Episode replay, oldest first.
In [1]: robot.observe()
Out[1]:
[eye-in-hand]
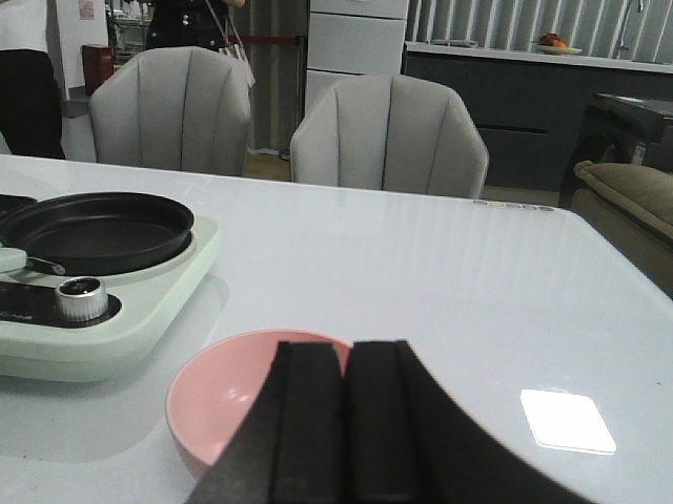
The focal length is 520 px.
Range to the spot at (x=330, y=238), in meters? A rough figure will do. 0.69 m
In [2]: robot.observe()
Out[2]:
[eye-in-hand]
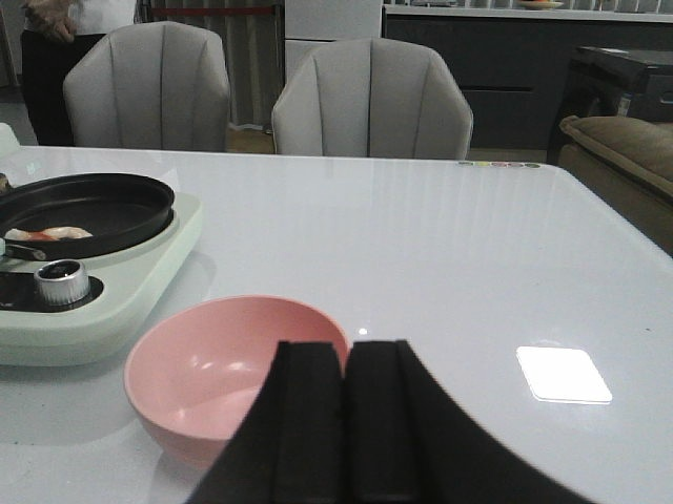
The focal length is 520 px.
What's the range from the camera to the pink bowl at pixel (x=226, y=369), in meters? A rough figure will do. 0.36 m
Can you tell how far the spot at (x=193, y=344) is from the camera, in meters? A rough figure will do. 0.35 m
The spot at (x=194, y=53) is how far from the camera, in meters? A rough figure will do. 1.48 m
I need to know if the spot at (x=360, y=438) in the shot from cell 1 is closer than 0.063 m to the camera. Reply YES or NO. NO
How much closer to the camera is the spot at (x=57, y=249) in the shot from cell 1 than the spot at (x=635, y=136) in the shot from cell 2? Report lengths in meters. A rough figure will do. 0.90 m
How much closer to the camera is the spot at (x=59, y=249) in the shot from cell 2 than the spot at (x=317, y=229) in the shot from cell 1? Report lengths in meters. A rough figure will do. 0.30 m
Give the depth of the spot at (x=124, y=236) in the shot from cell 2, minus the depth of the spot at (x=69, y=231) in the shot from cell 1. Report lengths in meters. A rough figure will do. -0.07 m
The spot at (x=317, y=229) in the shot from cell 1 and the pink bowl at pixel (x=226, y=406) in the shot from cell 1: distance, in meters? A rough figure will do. 0.39 m
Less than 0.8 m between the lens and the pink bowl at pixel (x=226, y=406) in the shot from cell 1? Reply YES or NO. YES
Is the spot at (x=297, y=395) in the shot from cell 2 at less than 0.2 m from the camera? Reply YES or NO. YES
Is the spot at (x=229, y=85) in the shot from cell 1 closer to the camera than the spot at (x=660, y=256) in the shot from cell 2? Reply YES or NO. NO
